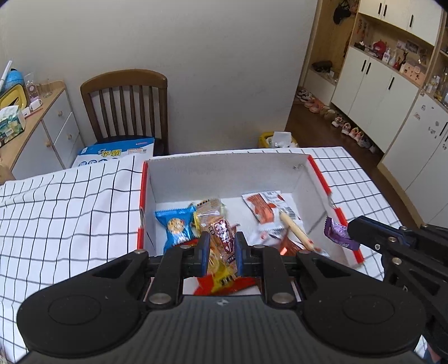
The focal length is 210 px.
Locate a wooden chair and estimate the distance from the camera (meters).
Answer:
(126, 107), 0.907 meters

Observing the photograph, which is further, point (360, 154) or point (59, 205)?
point (360, 154)

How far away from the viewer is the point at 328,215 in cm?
28.6

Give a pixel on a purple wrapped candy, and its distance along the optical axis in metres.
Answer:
(338, 234), 0.172 metres

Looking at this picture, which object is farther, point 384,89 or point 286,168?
point 384,89

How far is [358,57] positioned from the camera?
1523 mm

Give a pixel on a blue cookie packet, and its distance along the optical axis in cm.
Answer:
(175,227), 30.4 cm

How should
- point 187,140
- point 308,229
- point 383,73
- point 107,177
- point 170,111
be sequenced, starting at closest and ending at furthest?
1. point 308,229
2. point 107,177
3. point 170,111
4. point 187,140
5. point 383,73

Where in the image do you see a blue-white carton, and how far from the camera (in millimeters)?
(118,151), 872 millimeters

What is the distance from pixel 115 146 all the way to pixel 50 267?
75.7cm

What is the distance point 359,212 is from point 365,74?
201.7 cm

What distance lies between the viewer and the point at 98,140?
3.188ft

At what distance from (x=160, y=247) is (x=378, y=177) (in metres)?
2.074

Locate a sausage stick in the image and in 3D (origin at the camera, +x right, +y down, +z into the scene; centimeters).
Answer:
(297, 231), at (11.0, 6.4, 28.6)

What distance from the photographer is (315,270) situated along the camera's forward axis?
7.3 centimetres

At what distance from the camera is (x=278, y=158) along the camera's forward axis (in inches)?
13.28

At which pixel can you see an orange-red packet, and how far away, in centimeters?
[262,206], 34.0 centimeters

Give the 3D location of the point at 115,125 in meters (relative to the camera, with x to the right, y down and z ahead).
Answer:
(-0.548, -0.318, 0.955)

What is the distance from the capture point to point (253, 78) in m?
1.002

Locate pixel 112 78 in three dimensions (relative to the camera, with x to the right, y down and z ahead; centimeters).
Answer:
(-48.6, -48.9, 75.9)

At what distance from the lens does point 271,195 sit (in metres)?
0.369

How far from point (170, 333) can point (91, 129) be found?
1.175 meters

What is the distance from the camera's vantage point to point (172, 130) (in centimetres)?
111.8
